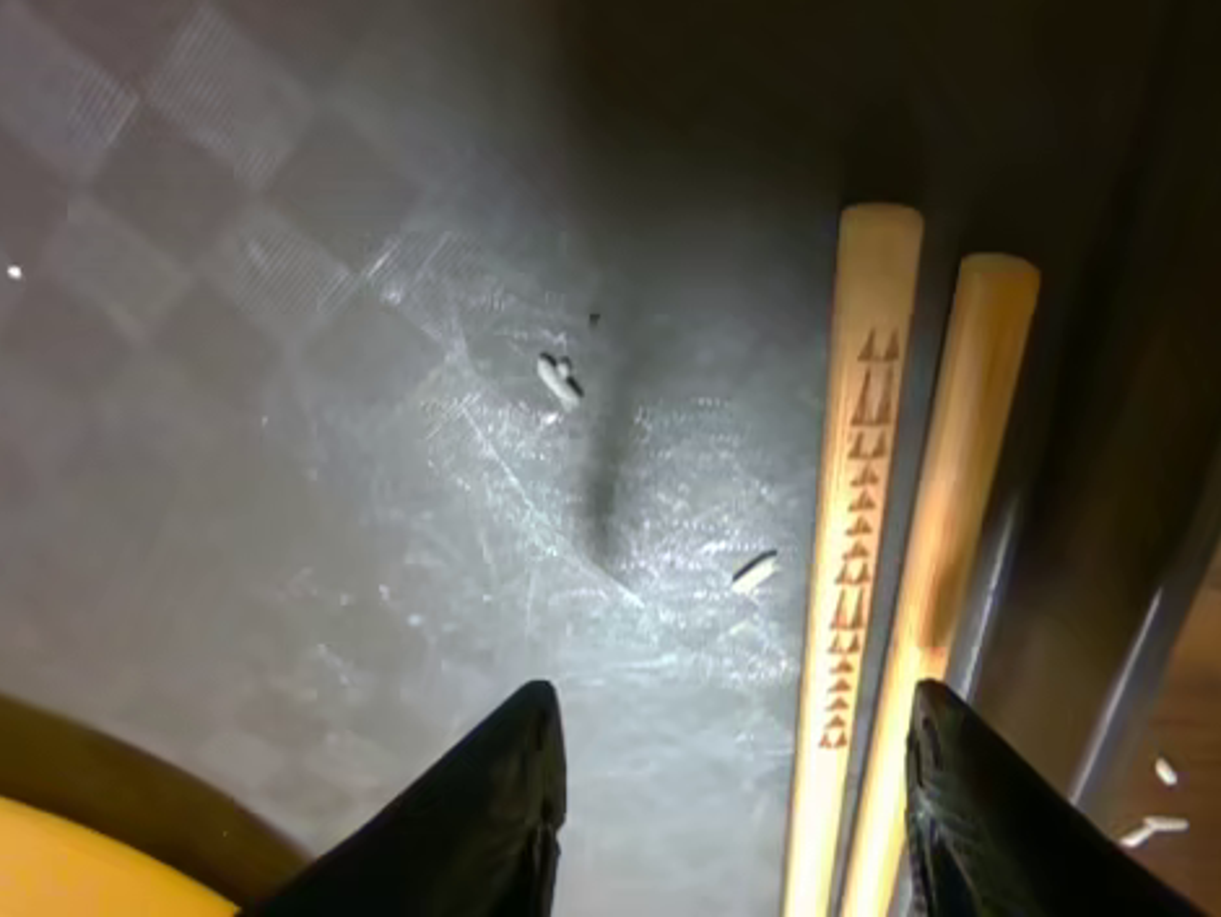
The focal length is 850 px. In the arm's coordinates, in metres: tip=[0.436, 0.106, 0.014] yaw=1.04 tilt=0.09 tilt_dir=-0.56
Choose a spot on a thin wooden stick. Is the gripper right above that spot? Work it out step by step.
Thin wooden stick: pixel (879, 242)
Where the gripper would land: (725, 633)
Offset right in the picture ~ 0.015 m
Offset up in the picture ~ 0.054 m
Picture right, in the arm's axes = (cos(yaw), sin(yaw)) = (cos(1.04), sin(1.04)) = (0.506, 0.862)
Picture up, in the arm's axes = (-sin(yaw), cos(yaw)) = (-0.862, 0.506)
Move = offset right * picture right + offset up * picture up = 0.015 * (0.506, 0.862) + 0.054 * (-0.862, 0.506) = (-0.039, 0.040) m
Goal = tip + move = (0.436, 0.106) + (-0.039, 0.040) = (0.397, 0.146) m
Distance to move = sqrt((-0.039)**2 + 0.040**2) = 0.056 m
Lined up (within 0.02 m)? 0.056 >= 0.02, so no
